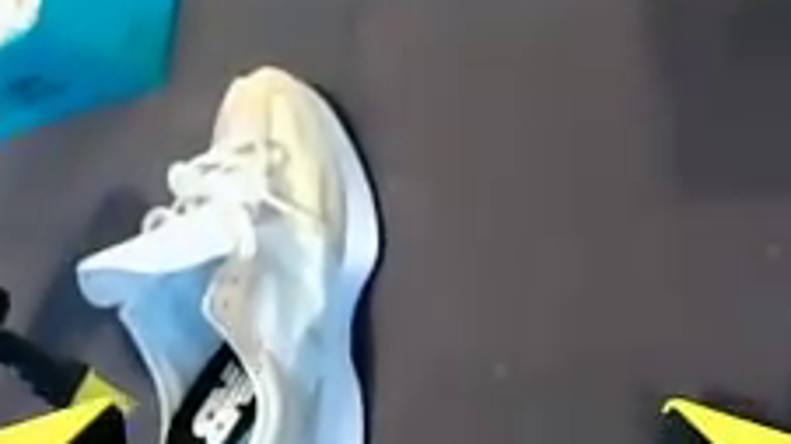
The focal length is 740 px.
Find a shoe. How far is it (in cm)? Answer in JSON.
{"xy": [243, 281], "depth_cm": 37.8}
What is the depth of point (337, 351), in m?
0.421
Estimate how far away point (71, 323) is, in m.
0.615
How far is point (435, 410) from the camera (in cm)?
40.1
